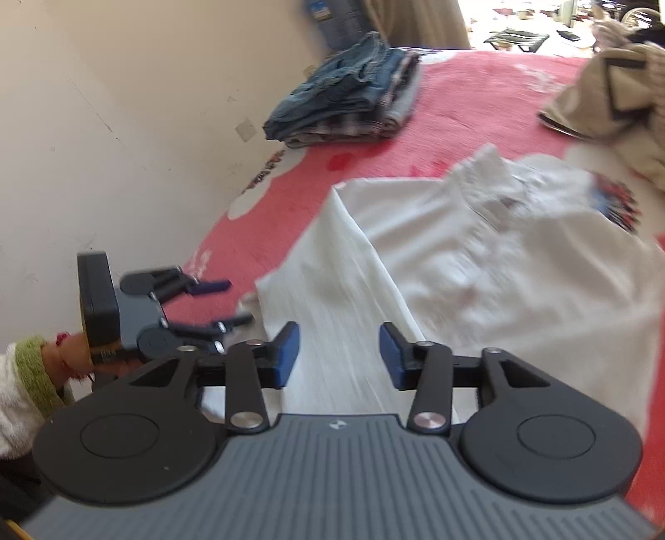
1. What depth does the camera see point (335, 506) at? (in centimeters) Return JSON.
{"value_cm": 3.7}
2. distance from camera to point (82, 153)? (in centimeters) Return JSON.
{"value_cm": 77.4}
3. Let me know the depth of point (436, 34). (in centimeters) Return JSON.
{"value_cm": 124.8}
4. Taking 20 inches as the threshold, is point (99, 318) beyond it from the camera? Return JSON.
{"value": false}
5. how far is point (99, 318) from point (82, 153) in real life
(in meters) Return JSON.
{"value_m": 0.984}
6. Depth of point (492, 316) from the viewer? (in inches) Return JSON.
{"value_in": 10.0}
